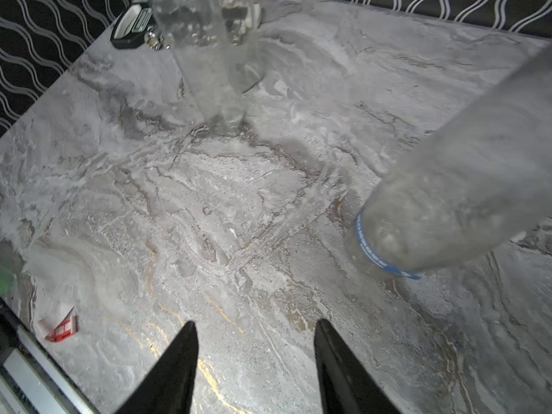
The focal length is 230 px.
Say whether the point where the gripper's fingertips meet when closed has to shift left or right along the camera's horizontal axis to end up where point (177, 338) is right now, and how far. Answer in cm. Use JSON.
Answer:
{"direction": "left", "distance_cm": 2.8}

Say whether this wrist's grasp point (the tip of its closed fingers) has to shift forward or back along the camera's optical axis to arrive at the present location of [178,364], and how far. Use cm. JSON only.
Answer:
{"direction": "back", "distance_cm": 2.5}

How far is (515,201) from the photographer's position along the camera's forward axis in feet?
0.351

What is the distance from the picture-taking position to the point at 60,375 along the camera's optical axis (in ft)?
0.873

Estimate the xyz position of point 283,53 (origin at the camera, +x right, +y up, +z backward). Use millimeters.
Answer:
(11, 264, -425)

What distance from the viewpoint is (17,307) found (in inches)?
11.68

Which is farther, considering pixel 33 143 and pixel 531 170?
pixel 33 143

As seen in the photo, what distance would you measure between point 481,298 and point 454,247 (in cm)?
18.5

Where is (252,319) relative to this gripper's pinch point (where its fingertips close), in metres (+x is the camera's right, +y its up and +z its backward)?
(-0.023, -0.076, -0.181)

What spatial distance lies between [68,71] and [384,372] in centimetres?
74.0

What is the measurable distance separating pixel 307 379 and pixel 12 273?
43.5 centimetres

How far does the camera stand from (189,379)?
8.4 centimetres

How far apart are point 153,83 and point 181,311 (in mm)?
393

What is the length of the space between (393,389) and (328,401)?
0.717ft

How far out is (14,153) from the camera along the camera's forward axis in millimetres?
394

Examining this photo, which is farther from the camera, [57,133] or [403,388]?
[57,133]

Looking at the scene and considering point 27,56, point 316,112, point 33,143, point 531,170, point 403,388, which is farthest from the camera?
point 27,56

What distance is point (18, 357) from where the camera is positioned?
0.275 m

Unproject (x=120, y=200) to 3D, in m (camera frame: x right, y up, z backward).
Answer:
(-0.244, 0.010, -0.344)

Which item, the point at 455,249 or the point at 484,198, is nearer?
the point at 484,198

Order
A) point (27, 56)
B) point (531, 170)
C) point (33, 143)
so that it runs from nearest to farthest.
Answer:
point (531, 170) < point (33, 143) < point (27, 56)

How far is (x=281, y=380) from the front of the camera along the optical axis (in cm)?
25.4

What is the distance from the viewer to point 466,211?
125mm

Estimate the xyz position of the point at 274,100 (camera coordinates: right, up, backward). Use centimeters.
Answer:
(-0.5, 16.9, -38.9)

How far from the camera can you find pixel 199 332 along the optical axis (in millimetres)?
275

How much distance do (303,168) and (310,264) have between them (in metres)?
0.128

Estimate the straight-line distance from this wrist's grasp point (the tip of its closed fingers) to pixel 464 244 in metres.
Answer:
0.124
